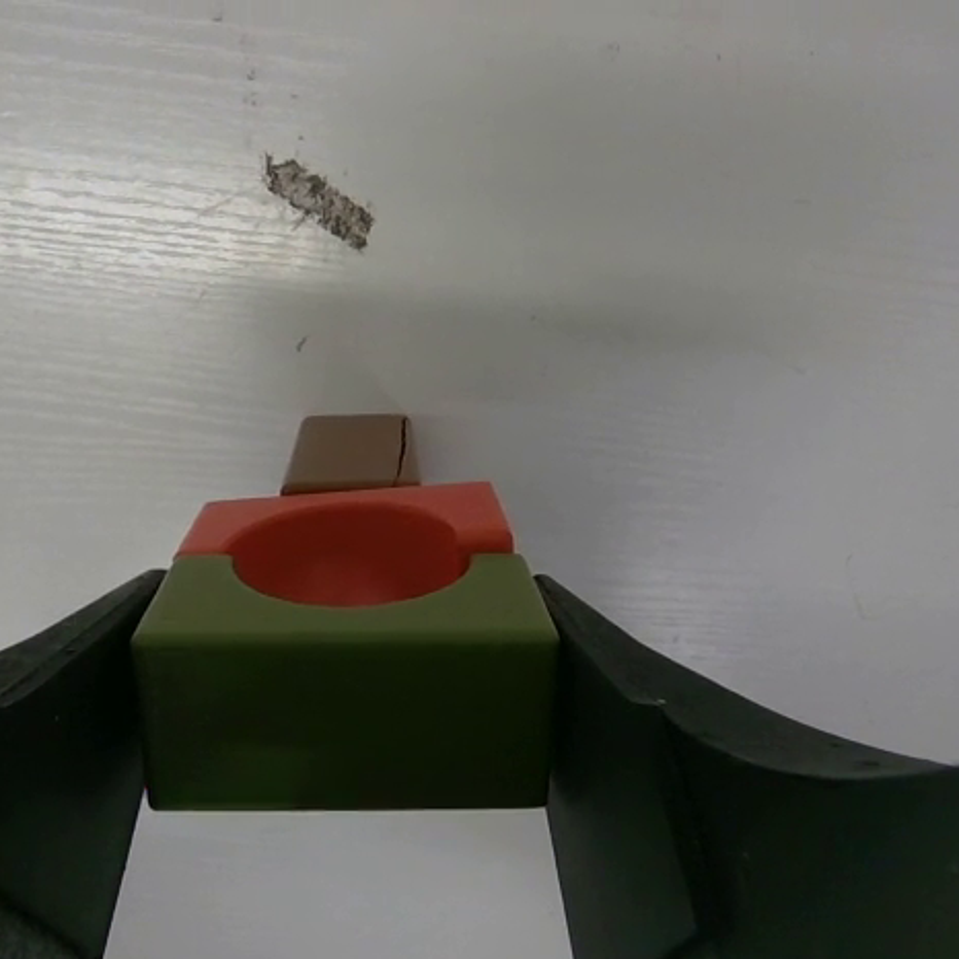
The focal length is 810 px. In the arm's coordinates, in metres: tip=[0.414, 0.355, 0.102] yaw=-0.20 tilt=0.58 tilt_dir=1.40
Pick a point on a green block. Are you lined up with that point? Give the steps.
Green block: at (410, 704)
Going straight down, the gripper lands at: (344, 591)
Offset right in the picture: about 0.012 m
Offset up in the picture: about 0.000 m
Picture right, in the arm's axes = (cos(yaw), sin(yaw)) = (cos(-0.20), sin(-0.20)) = (0.980, -0.199)
Picture up, in the arm's axes = (-sin(yaw), cos(yaw)) = (0.199, 0.980)
Move = offset right * picture right + offset up * picture up = 0.012 * (0.980, -0.199) + 0.000 * (0.199, 0.980) = (0.012, -0.002) m
Target = tip + move = (0.414, 0.355) + (0.012, -0.002) = (0.426, 0.353) m
Distance to move = sqrt(0.012^2 + (-0.002)^2) = 0.012 m
Lined up (within 0.02 m)? 0.012 < 0.02, so yes
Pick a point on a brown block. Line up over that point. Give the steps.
Brown block: at (342, 451)
Going straight down, the gripper lands at: (344, 591)
Offset right in the picture: about -0.003 m
Offset up in the picture: about 0.015 m
Picture right, in the arm's axes = (cos(yaw), sin(yaw)) = (cos(-0.20), sin(-0.20)) = (0.980, -0.199)
Picture up, in the arm's axes = (-sin(yaw), cos(yaw)) = (0.199, 0.980)
Move = offset right * picture right + offset up * picture up = -0.003 * (0.980, -0.199) + 0.015 * (0.199, 0.980) = (0.000, 0.015) m
Target = tip + move = (0.414, 0.355) + (0.000, 0.015) = (0.414, 0.370) m
Distance to move = sqrt(0.000^2 + 0.015^2) = 0.015 m
Already lined up (within 0.02 m)? 0.015 < 0.02, so yes
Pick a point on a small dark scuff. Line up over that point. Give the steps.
Small dark scuff: at (291, 184)
Going straight down, the gripper lands at: (344, 591)
Offset right in the picture: about -0.017 m
Offset up in the picture: about 0.076 m
Picture right, in the arm's axes = (cos(yaw), sin(yaw)) = (cos(-0.20), sin(-0.20)) = (0.980, -0.199)
Picture up, in the arm's axes = (-sin(yaw), cos(yaw)) = (0.199, 0.980)
Move = offset right * picture right + offset up * picture up = -0.017 * (0.980, -0.199) + 0.076 * (0.199, 0.980) = (-0.002, 0.078) m
Target = tip + move = (0.414, 0.355) + (-0.002, 0.078) = (0.412, 0.433) m
Distance to move = sqrt((-0.002)^2 + 0.078^2) = 0.078 m
Already lined up (within 0.02 m)? 0.078 >= 0.02, so no
